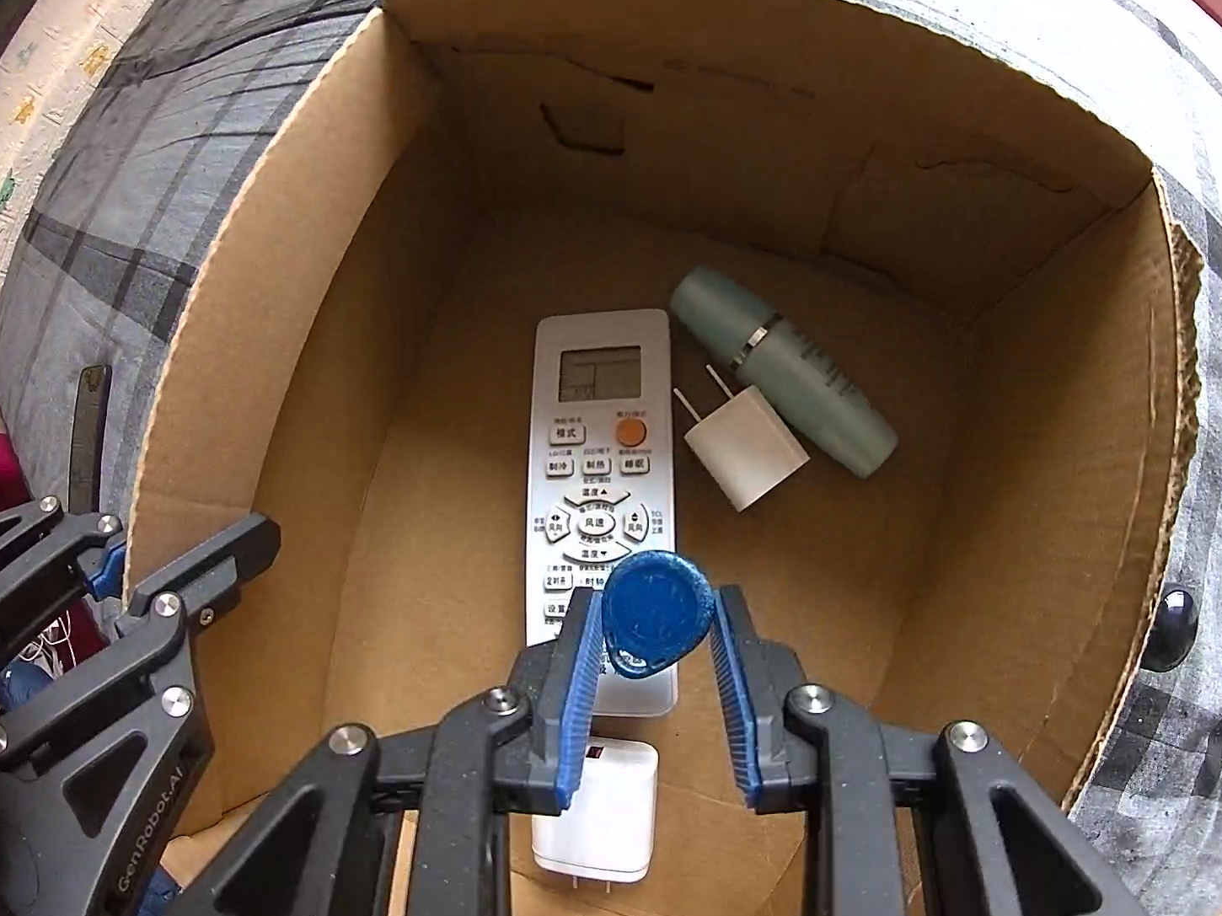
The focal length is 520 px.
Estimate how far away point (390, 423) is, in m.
0.190
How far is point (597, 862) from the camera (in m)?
0.142
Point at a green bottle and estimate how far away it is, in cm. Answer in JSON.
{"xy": [785, 372], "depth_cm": 15.6}
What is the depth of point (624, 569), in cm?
12.0
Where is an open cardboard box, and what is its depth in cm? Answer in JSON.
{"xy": [271, 356], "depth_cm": 11.1}
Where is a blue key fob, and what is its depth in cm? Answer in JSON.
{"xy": [655, 613], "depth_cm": 11.9}
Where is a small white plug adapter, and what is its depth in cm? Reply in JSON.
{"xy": [747, 457], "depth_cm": 15.3}
